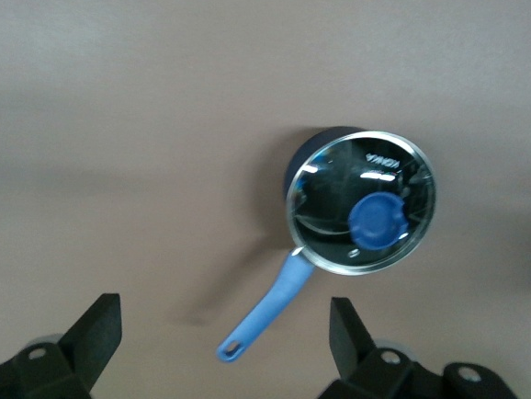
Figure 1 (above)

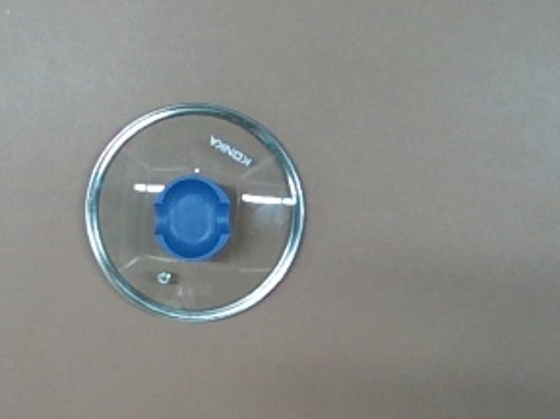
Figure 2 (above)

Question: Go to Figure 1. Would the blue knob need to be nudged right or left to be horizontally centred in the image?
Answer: left

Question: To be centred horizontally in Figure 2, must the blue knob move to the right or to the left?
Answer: right

